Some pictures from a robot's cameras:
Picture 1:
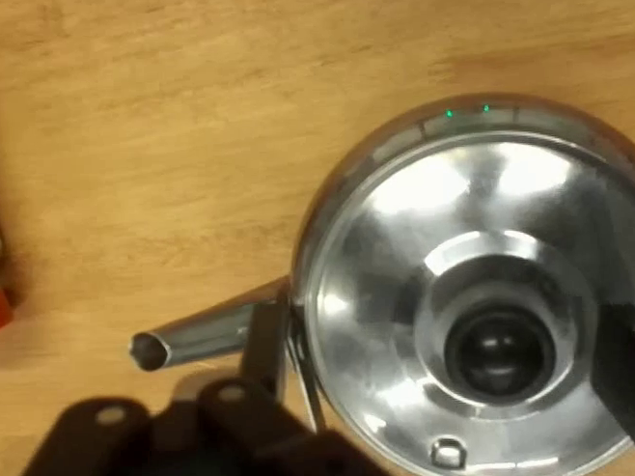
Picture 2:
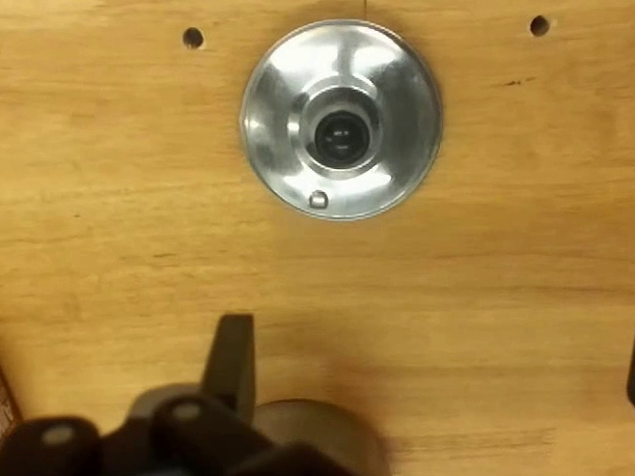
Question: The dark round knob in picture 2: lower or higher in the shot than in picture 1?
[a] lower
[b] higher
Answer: b

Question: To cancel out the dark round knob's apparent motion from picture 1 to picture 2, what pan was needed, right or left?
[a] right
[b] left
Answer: b

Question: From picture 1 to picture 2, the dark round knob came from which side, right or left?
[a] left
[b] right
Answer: b

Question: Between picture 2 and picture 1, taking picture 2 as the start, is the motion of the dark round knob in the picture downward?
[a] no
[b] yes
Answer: b

